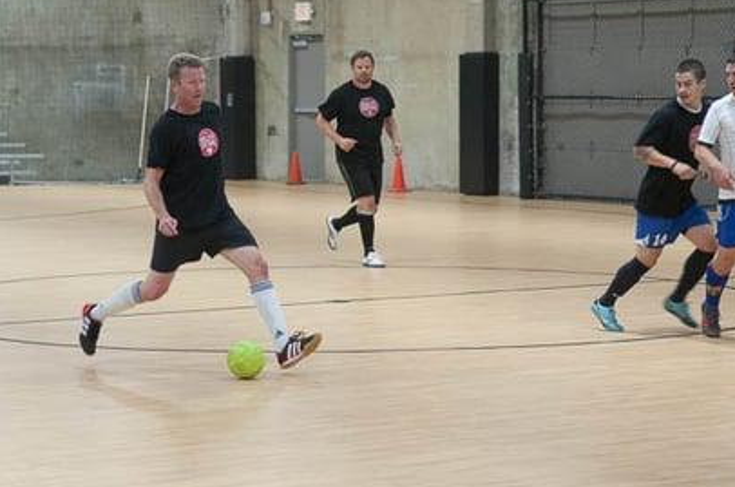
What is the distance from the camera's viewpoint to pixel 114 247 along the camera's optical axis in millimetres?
20750

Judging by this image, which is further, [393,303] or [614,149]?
[614,149]

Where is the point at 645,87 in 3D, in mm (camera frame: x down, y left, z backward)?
(-2386, -4258, -27193)

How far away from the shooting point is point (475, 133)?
97.9 feet

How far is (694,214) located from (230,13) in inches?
896

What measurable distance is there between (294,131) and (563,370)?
2321 centimetres

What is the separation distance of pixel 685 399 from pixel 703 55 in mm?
16435

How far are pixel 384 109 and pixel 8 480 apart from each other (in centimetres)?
1093

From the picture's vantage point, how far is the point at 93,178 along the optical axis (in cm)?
3518

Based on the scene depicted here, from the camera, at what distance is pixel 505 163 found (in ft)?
98.0

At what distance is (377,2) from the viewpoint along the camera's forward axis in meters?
31.9

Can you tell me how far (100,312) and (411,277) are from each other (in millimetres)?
5889

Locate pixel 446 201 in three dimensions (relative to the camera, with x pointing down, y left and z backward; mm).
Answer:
(-674, -1273, -28661)

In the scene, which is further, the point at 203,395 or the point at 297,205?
the point at 297,205

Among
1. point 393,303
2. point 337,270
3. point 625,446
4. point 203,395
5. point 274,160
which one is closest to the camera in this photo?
point 625,446

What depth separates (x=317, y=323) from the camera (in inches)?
549

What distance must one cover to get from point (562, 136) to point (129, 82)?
10193mm

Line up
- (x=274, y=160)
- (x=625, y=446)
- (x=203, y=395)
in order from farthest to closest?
(x=274, y=160), (x=203, y=395), (x=625, y=446)

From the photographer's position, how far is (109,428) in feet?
31.2

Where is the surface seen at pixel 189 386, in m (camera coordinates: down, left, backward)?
(0.88, 1.10, -10.92)

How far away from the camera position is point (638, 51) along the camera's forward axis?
27341 mm

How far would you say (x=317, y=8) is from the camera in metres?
33.3

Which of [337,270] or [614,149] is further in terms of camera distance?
[614,149]
